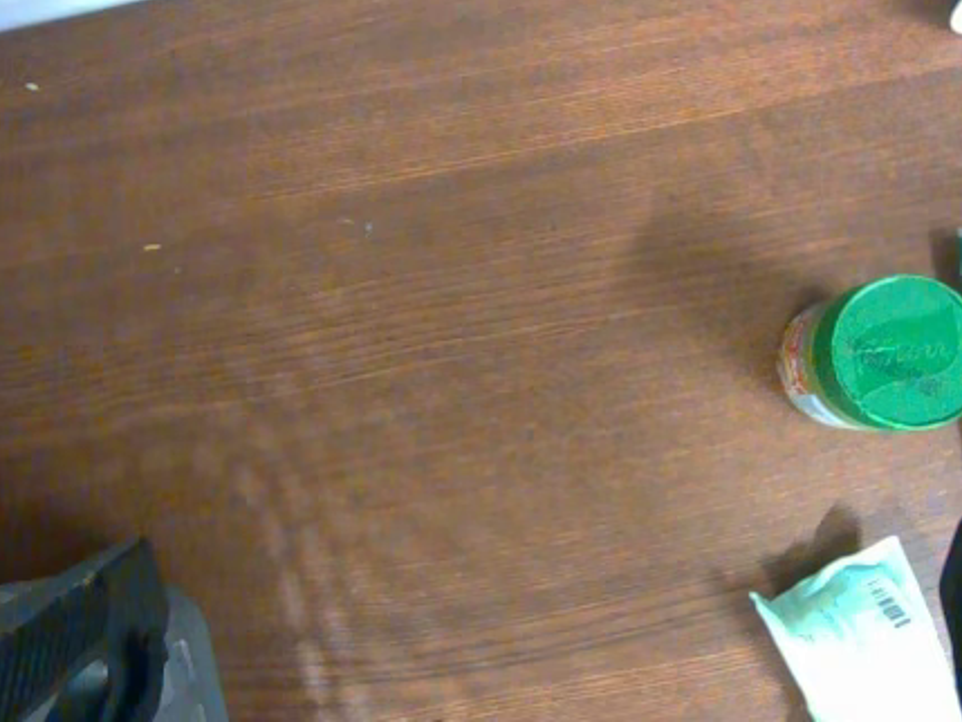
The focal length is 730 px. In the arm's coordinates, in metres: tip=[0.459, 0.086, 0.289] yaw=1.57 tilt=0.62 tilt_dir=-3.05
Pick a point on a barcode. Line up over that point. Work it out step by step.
Barcode: pixel (884, 599)
Going straight down, the gripper lands at: (568, 472)
Offset right in the picture ≈ 0.151 m
Offset up in the picture ≈ -0.057 m
Picture right, in the arm's axes = (cos(yaw), sin(yaw)) = (cos(1.57), sin(1.57)) = (0.001, 1.000)
Picture up, in the arm's axes = (-sin(yaw), cos(yaw)) = (-1.000, 0.001)
Move = offset right · picture right + offset up · picture up = 0.151 · (0.001, 1.000) + (-0.057) · (-1.000, 0.001) = (0.057, 0.151) m
Target = tip + move = (0.459, 0.086) + (0.057, 0.151) = (0.516, 0.237) m
Distance to move = √(0.057² + 0.151²) = 0.161 m
Lined up to begin with (within 0.02 m)? 0.161 ≥ 0.02, so no
